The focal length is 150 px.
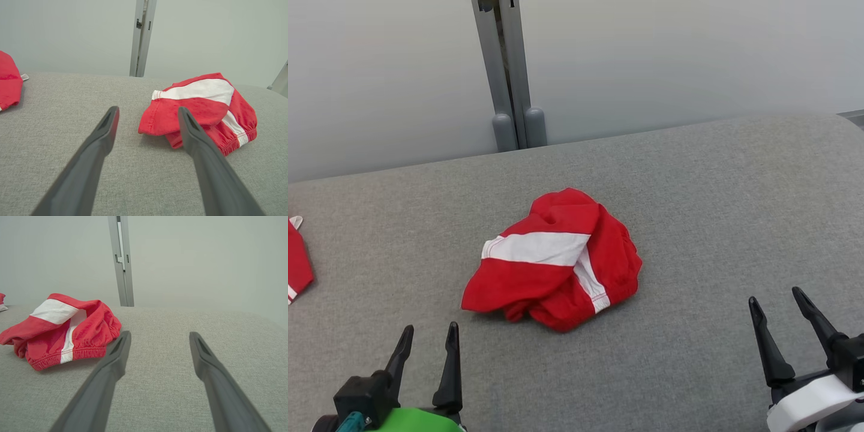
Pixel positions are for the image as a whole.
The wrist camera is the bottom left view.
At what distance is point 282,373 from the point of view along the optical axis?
0.759 ft

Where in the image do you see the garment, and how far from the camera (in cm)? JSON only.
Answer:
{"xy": [61, 333], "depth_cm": 27.0}

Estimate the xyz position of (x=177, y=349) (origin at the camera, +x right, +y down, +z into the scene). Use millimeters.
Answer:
(67, 51, 290)

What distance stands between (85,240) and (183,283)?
50.6 cm

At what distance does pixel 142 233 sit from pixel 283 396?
715 millimetres

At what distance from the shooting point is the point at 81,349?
245 mm

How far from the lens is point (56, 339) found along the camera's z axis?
0.264 metres

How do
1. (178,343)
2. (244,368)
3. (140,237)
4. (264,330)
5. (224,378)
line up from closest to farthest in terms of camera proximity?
(224,378) → (244,368) → (178,343) → (264,330) → (140,237)

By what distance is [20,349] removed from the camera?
0.869 ft

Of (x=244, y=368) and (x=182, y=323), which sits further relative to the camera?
(x=182, y=323)

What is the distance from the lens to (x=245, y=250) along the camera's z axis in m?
0.632

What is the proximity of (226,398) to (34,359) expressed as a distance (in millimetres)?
277

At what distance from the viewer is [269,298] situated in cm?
72.0

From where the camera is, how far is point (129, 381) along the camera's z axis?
235 mm

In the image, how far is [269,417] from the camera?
0.175 meters

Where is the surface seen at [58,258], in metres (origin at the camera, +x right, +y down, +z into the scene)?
(-0.419, -0.325, 0.745)

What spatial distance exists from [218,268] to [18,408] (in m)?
0.811

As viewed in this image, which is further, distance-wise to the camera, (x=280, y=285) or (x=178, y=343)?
(x=280, y=285)
